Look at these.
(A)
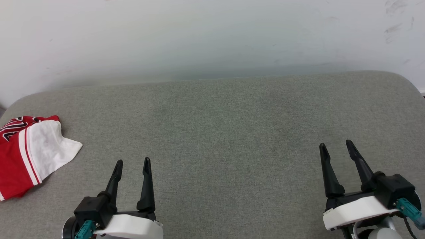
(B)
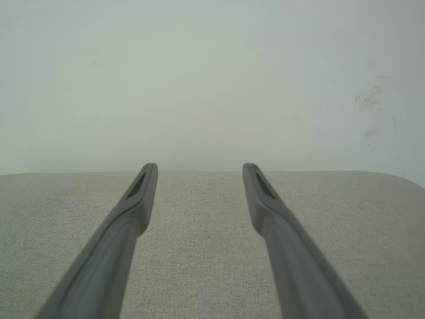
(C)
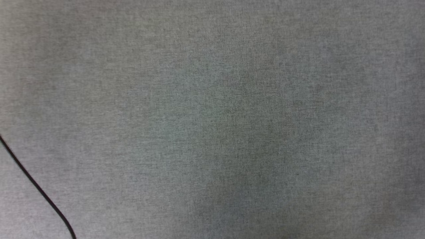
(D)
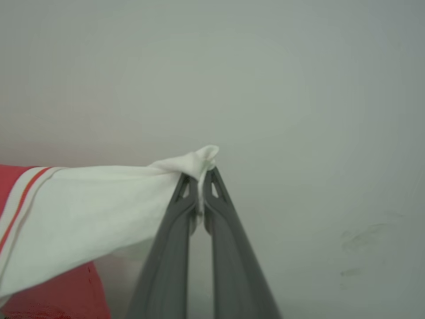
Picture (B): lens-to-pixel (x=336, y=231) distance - 0.299 metres
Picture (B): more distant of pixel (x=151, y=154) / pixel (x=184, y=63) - pixel (x=151, y=154)
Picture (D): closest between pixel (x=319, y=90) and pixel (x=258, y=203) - pixel (x=319, y=90)
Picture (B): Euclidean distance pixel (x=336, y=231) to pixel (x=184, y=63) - 0.498 metres
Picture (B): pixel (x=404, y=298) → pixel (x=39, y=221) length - 0.490 metres
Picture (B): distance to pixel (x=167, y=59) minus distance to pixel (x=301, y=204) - 0.204 metres
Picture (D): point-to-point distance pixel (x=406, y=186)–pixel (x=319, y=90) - 0.215 metres
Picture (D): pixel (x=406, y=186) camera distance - 0.331 metres
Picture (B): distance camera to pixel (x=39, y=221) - 0.330 metres
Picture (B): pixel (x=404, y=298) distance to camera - 0.215 metres
